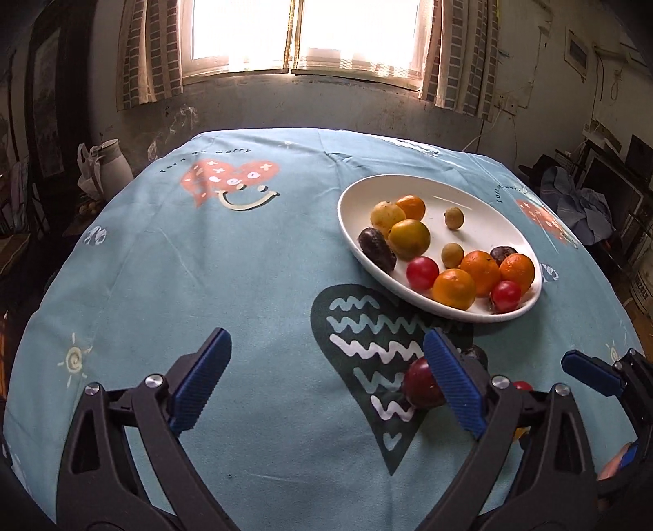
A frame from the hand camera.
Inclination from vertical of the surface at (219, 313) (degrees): 90 deg
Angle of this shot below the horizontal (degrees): 46 deg
